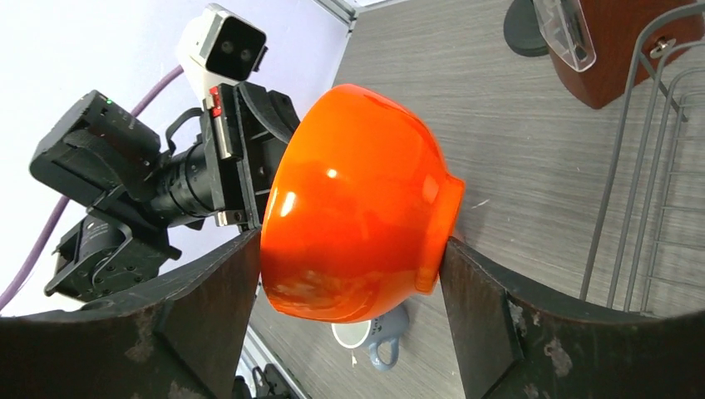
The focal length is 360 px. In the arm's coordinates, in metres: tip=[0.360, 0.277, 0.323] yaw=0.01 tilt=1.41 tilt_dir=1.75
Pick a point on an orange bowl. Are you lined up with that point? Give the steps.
Orange bowl: pixel (366, 195)
Where the gripper would land, going straight down: (347, 241)
Error right in the picture ≈ 0.027 m
Error up in the picture ≈ 0.005 m
Picture right, in the arm's axes = (cos(yaw), sin(yaw)) = (cos(0.01), sin(0.01)) = (1.000, 0.010)
Picture up, in the arm's axes = (-sin(yaw), cos(yaw)) = (-0.010, 1.000)
Move = error right × picture right + error up × picture up = 0.027 × (1.000, 0.010) + 0.005 × (-0.010, 1.000) = (0.027, 0.005) m
New position = tip + move = (0.360, 0.277) + (0.027, 0.005) = (0.387, 0.282) m
Distance to move = √(0.027² + 0.005²) = 0.027 m
Lined up (within 0.02 m)? 0.027 ≥ 0.02, so no
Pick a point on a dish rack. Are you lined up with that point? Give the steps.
Dish rack: pixel (659, 253)
Where the gripper would land, going straight down: (347, 241)
Error right in the picture ≈ 0.073 m
Error up in the picture ≈ 0.044 m (measured in the arm's xy plane; from this camera angle, the point appears below the landing spot)
Picture right, in the arm's axes = (cos(yaw), sin(yaw)) = (cos(0.01), sin(0.01)) = (1.000, 0.010)
Picture up, in the arm's axes = (-sin(yaw), cos(yaw)) = (-0.010, 1.000)
Move = error right × picture right + error up × picture up = 0.073 × (1.000, 0.010) + 0.044 × (-0.010, 1.000) = (0.073, 0.045) m
New position = tip + move = (0.360, 0.277) + (0.073, 0.045) = (0.433, 0.322) m
Distance to move = √(0.073² + 0.045²) = 0.086 m
Lined up (within 0.02 m)? 0.086 ≥ 0.02, so no
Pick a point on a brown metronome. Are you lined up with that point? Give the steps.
Brown metronome: pixel (591, 28)
Where the gripper would land, going straight down: (347, 241)
Error right in the picture ≈ 0.094 m
Error up in the picture ≈ 0.211 m
Picture right, in the arm's axes = (cos(yaw), sin(yaw)) = (cos(0.01), sin(0.01)) = (1.000, 0.010)
Picture up, in the arm's axes = (-sin(yaw), cos(yaw)) = (-0.010, 1.000)
Move = error right × picture right + error up × picture up = 0.094 × (1.000, 0.010) + 0.211 × (-0.010, 1.000) = (0.092, 0.212) m
New position = tip + move = (0.360, 0.277) + (0.092, 0.212) = (0.452, 0.489) m
Distance to move = √(0.092² + 0.212²) = 0.231 m
Lined up (within 0.02 m)? 0.231 ≥ 0.02, so no
